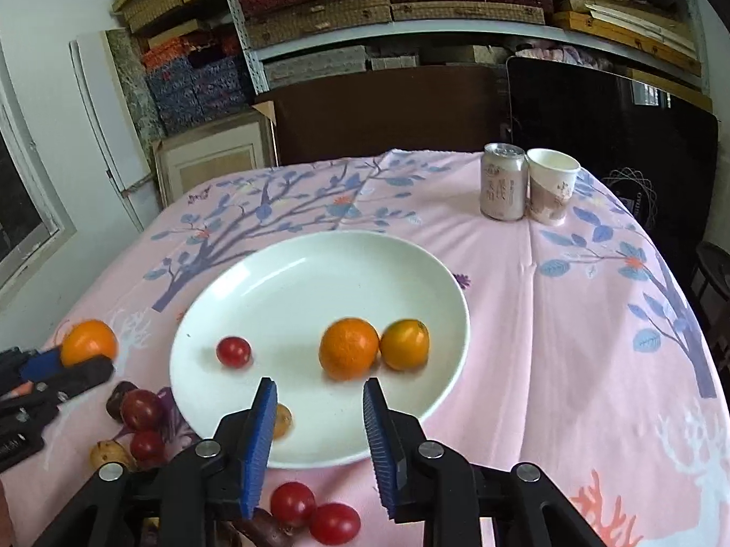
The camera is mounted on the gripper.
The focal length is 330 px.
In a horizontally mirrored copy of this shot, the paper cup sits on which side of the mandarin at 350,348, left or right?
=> left
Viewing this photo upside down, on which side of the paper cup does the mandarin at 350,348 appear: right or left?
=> right
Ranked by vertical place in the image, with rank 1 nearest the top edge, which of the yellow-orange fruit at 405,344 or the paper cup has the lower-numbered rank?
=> the paper cup
